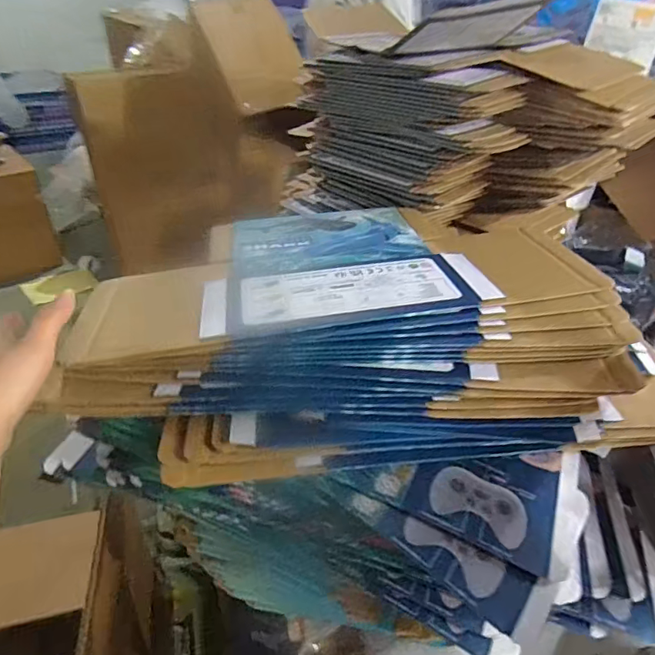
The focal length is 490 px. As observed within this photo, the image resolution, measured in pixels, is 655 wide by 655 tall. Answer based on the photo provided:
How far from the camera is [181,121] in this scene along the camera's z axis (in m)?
2.05

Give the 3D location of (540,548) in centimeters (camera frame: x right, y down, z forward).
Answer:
(16.0, 16.5, 36.7)

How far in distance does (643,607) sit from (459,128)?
50.8 cm

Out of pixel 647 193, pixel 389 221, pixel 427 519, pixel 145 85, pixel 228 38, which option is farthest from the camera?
pixel 145 85

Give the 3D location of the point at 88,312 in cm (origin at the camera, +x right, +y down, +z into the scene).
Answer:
(-20.6, -1.3, 43.7)

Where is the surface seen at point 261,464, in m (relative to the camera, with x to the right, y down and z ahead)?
(-0.052, 0.109, 0.399)

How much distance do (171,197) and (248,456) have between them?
6.743 feet

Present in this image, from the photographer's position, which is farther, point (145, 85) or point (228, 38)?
point (145, 85)

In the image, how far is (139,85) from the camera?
76.52 inches

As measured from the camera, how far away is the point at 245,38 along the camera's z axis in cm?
150.1

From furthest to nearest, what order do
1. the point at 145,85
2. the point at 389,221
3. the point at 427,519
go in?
1. the point at 145,85
2. the point at 389,221
3. the point at 427,519

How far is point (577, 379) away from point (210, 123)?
6.717 feet

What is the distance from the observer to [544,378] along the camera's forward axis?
364mm

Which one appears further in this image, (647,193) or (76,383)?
(647,193)

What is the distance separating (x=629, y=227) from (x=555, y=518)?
2.276ft

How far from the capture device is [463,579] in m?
0.35

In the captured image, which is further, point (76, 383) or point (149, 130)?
point (149, 130)

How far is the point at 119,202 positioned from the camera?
7.168ft

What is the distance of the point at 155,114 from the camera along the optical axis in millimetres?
2003

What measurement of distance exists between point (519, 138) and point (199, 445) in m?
0.47

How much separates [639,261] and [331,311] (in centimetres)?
62.9

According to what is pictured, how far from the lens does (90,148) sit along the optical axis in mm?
2052

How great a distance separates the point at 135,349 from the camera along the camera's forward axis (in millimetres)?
400
